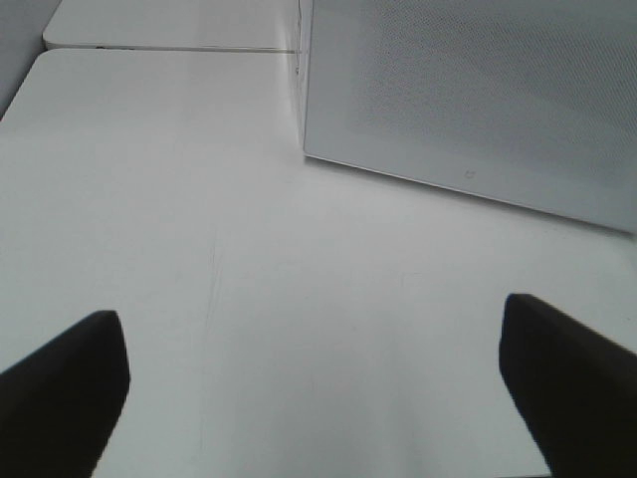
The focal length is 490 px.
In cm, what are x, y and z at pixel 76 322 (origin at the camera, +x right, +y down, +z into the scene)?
(-19.2, 8.4, 39.5)

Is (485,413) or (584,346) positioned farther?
(485,413)

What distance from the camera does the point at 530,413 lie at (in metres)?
0.110

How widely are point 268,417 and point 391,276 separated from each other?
0.161m

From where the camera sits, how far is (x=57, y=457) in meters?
0.091

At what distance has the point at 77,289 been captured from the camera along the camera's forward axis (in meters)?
0.416

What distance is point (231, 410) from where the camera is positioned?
0.352 meters

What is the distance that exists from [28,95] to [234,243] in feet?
1.158

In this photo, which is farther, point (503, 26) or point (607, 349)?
point (503, 26)

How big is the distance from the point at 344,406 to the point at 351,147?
25.0cm

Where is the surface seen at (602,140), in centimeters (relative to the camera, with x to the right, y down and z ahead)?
(24.1, -6.4, 41.8)

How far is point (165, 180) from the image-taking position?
0.510 meters

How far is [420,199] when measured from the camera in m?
0.505

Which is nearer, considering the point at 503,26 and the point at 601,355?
the point at 601,355

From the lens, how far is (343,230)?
1.553ft

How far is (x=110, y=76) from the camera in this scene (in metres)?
0.635

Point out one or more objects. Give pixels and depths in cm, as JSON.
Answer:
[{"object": "door", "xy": [478, 90], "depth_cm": 41.7}]

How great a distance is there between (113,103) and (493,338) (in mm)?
495
